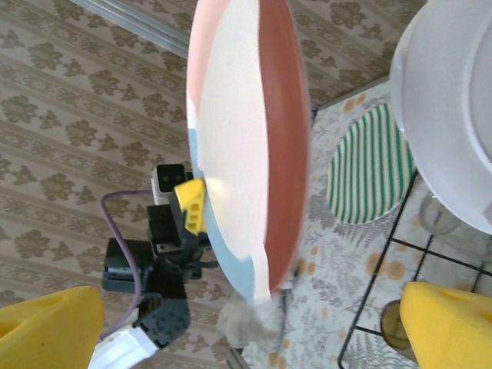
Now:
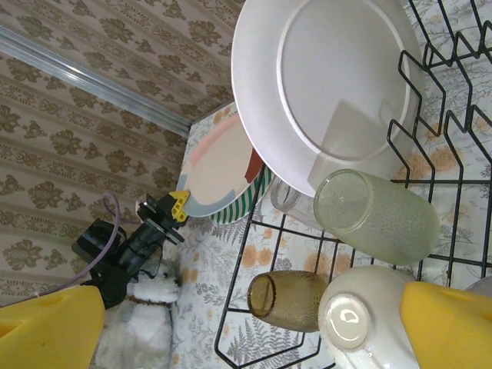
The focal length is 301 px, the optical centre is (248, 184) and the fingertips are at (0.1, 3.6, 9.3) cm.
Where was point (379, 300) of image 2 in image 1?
out of view
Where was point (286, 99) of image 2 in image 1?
[471, 116]
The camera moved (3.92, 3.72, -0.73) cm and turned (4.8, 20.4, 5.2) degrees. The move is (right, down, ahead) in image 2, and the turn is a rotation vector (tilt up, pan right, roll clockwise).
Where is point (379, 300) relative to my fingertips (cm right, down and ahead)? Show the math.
In image 1: out of view, so can't triangulate
Depth ~ 26.3 cm
Right of the camera ~ 11.6 cm
Down from the camera ~ 10.3 cm
From the fingertips = (right, down, depth) - fingertips = (11.6, 10.3, 26.3) - (0.1, 3.6, 9.3) = (11.5, 6.7, 17.0) cm
Between the fingers? no
